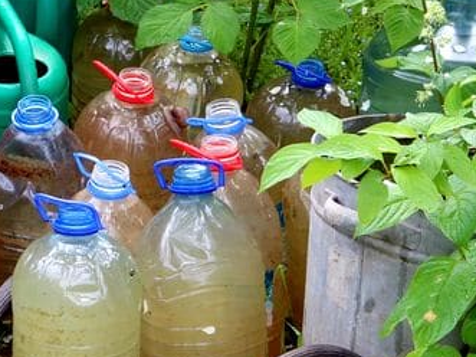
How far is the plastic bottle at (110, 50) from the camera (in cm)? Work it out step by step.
Edges: (104, 1), (75, 116)
Actual span ≈ 27.7 cm
Span in the image = √((104 − 75)² + (116 − 1)²) = 119 px
Focal length ≈ 1520 px
Depth = focal length × actual span ÷ span in the image = 1520 × 27.7 ÷ 119 = 353.8 cm
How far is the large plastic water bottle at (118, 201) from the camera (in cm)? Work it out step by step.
Edges: (75, 153), (143, 230)
Actual span ≈ 18.4 cm
Span in the image = √((143 − 75)² + (230 − 153)²) = 103 px
Depth = focal length × actual span ÷ span in the image = 1520 × 18.4 ÷ 103 = 271.5 cm
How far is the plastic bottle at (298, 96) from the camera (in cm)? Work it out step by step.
Edges: (253, 126), (328, 72)
Actual span ≈ 19.0 cm
Span in the image = √((328 − 253)² + (126 − 72)²) = 92 px
Depth = focal length × actual span ÷ span in the image = 1520 × 19.0 ÷ 92 = 313.9 cm
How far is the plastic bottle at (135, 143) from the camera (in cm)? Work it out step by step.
Edges: (147, 71), (148, 206)
Actual span ≈ 27.2 cm
Span in the image = √((148 − 147)² + (206 − 71)²) = 135 px
Depth = focal length × actual span ÷ span in the image = 1520 × 27.2 ÷ 135 = 306.3 cm
